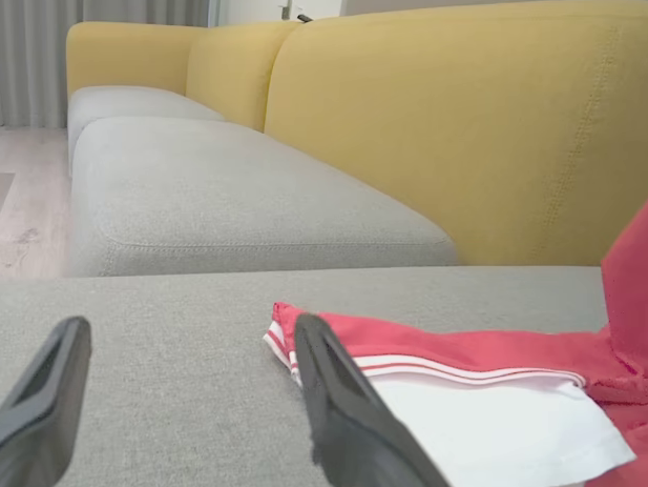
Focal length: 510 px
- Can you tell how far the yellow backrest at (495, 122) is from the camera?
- The depth is 2.8 feet.
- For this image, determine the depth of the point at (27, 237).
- 4.6 feet, roughly.
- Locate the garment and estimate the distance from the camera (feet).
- (568, 417), 0.9 feet
